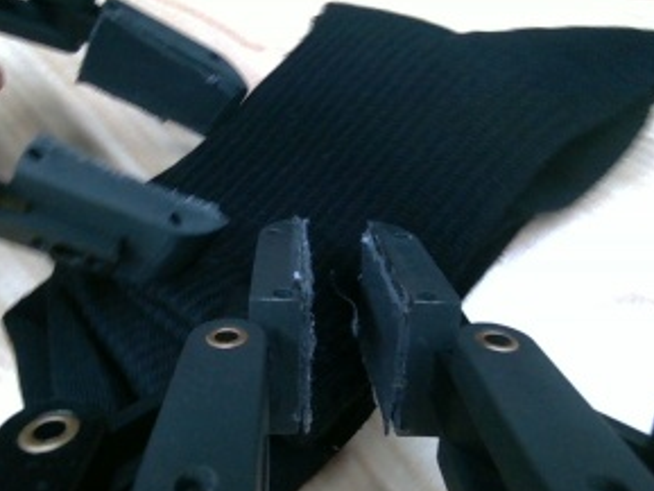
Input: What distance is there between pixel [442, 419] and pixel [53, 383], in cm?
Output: 8.0 centimetres
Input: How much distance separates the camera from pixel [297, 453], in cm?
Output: 9.4 centimetres
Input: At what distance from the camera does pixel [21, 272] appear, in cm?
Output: 13.4 centimetres
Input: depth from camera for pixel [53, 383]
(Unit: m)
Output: 0.100 metres
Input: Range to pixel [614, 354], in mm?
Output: 111 millimetres
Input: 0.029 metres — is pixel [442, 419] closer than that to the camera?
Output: no
